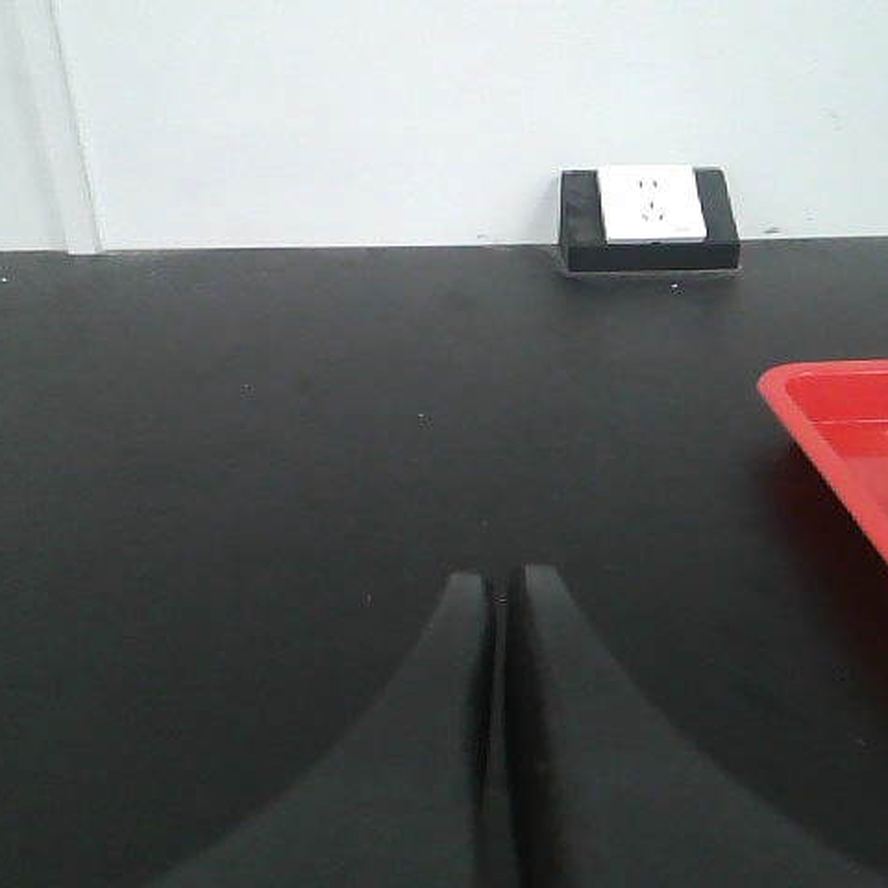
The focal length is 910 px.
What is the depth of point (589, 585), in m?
0.392
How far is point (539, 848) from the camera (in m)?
0.080
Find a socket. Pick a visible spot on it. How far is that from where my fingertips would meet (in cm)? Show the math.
Where the fingertips would meet: at (504, 632), depth ~ 12.0 cm
Socket: at (652, 204), depth ~ 79.1 cm
Forward = object depth - fingertip depth = 79.1 - 12.0 = 67.1 cm
Right of the fingertips ~ 12.9 cm
Down from the fingertips ~ -20.3 cm
Straight-line distance = sqrt(forward**2 + right**2 + down**2) = sqrt(67.1**2 + 12.9**2 + (-20.3)**2) = 71.3 cm
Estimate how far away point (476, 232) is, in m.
0.851
